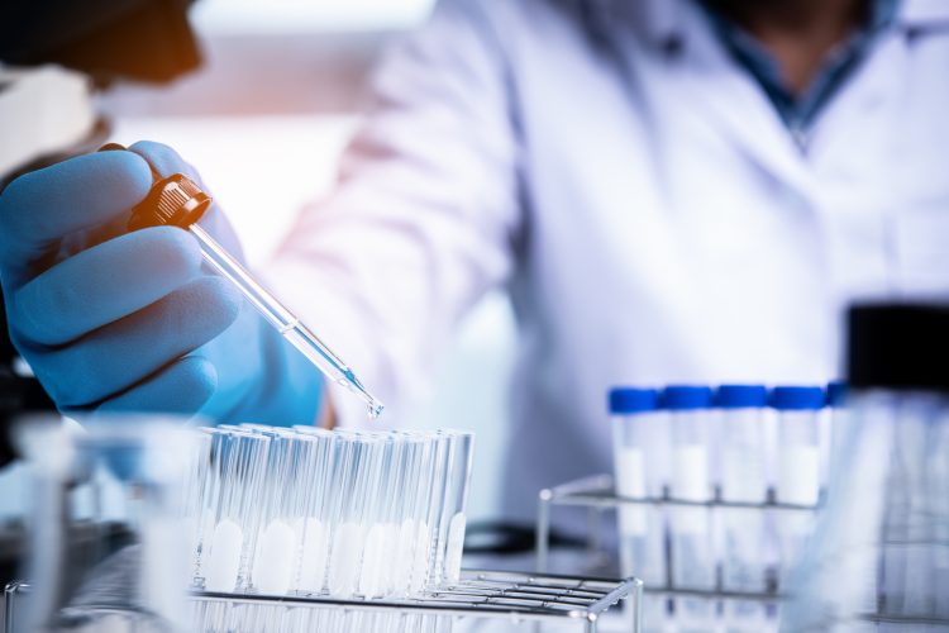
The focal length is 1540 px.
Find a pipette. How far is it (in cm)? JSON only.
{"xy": [186, 217], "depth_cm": 50.9}
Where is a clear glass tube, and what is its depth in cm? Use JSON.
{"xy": [282, 320], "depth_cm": 50.7}
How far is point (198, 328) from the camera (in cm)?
54.4
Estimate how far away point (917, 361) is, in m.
0.394
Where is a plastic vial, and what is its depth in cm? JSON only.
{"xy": [695, 493], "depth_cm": 57.2}
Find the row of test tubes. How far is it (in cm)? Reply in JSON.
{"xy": [327, 510], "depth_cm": 48.6}
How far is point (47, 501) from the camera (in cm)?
38.8
